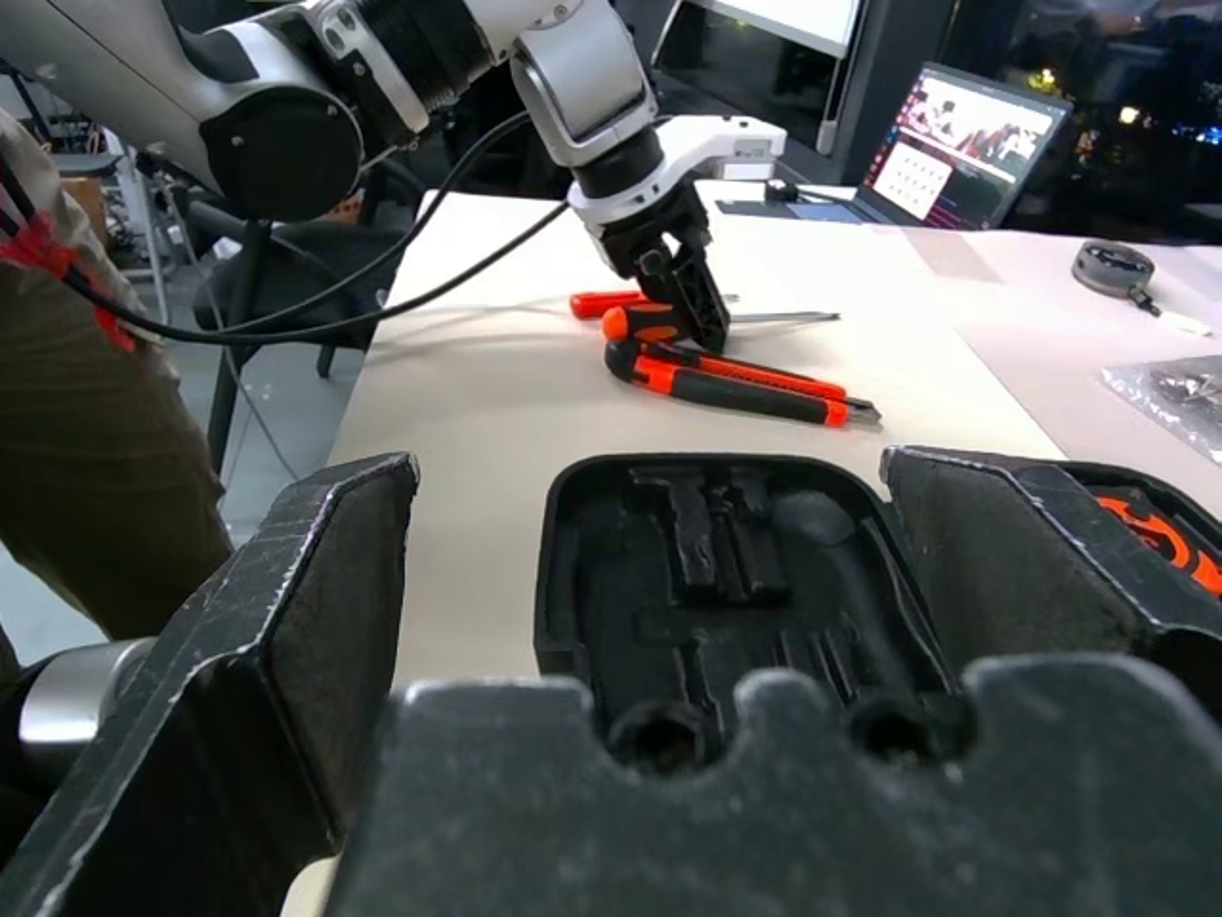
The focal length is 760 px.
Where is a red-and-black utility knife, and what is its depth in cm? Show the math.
Pixel: (694, 377)
Endpoints: (605, 356), (877, 418)
Apparent size = √((877 - 605)² + (418 - 356)²) = 279 px
Real size ≈ 15.1 cm
Distance = focal length · real size / apparent size = 760 · 15.1 / 279 = 41.1 cm
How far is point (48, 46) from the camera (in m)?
0.256
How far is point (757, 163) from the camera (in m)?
0.402
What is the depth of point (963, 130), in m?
0.886
